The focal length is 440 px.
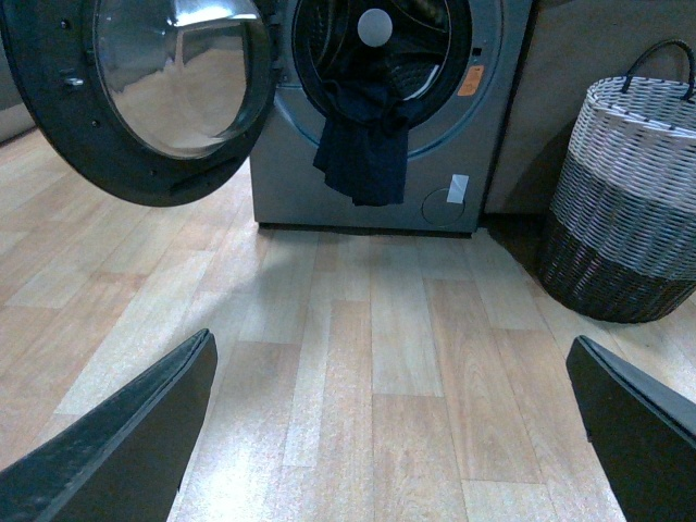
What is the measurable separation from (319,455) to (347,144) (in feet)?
2.176

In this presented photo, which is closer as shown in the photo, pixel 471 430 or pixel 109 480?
pixel 109 480

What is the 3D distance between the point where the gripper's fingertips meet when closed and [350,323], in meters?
0.832

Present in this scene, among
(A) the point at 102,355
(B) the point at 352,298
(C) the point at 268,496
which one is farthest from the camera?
(B) the point at 352,298

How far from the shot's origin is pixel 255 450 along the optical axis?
2.193 ft

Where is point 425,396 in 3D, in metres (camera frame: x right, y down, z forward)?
(0.141, 0.232, 0.779)

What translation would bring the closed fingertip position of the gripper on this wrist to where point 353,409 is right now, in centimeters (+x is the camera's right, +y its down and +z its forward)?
(0.1, 22.6, 64.4)

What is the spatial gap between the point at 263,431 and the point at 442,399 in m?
0.316

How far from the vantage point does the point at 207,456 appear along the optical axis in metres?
0.653

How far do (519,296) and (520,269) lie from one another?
11.5cm

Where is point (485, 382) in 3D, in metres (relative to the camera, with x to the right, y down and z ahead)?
(0.261, 0.217, 0.818)

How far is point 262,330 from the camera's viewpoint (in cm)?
89.1

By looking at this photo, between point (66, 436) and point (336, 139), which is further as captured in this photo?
point (336, 139)

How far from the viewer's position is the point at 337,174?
1.043 metres

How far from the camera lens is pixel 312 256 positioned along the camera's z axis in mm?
1114

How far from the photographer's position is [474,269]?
1111 mm

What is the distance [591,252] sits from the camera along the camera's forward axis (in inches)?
35.71

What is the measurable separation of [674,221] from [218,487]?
0.889 meters

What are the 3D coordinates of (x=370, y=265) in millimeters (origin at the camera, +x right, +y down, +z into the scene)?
(57, -3, 1098)

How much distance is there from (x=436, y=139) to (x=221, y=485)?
2.742 ft

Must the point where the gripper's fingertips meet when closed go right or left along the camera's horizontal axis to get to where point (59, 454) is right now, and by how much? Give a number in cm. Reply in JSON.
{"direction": "left", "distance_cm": 5.4}

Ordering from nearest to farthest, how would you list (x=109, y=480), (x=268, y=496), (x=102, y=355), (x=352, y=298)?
(x=109, y=480)
(x=268, y=496)
(x=102, y=355)
(x=352, y=298)

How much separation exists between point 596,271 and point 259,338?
71.9 centimetres

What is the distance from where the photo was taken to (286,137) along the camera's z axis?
40.21 inches

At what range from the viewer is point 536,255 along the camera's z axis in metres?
1.113

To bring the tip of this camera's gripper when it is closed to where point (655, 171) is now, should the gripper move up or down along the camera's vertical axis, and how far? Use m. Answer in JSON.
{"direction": "up", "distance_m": 0.190}

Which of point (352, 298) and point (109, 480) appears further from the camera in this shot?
point (352, 298)
